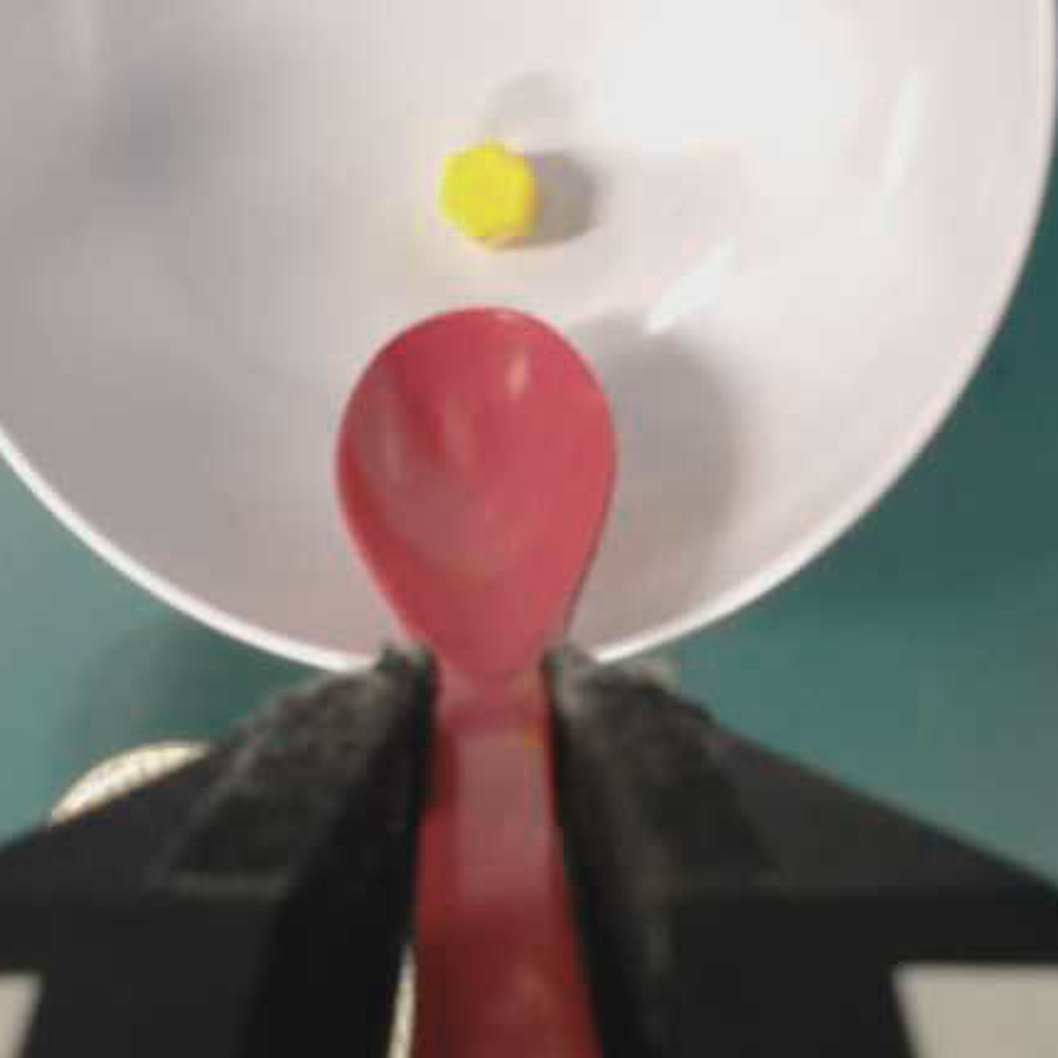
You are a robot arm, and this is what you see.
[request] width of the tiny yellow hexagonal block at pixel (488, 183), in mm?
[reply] Probably around 14 millimeters.
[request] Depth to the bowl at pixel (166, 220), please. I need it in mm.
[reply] That's 247 millimeters.
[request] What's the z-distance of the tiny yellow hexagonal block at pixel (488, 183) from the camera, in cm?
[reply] 24.2 centimeters, roughly.
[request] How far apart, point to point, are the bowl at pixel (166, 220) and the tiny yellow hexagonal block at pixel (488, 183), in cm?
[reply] Around 5.0 centimeters.
